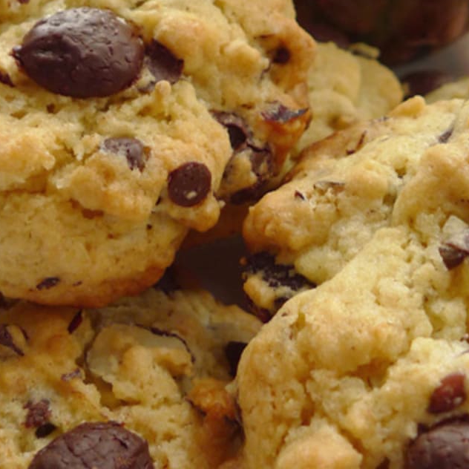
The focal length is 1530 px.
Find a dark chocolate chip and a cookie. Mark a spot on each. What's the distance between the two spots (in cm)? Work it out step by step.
Dark chocolate chip: pixel (82, 53), depth ≈ 16.2 cm
Cookie: pixel (73, 82), depth ≈ 16.2 cm
Offset across the image ≈ 0.3 cm
Depth offset = 16.2 - 16.2 = 0.0 cm
Total distance = sqrt(offset across the image^2 + depth offset^2) = sqrt(0.3^2 + 0.0^2) = 0.3 cm
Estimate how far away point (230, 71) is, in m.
0.171
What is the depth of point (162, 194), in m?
0.161
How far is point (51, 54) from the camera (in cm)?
16.2
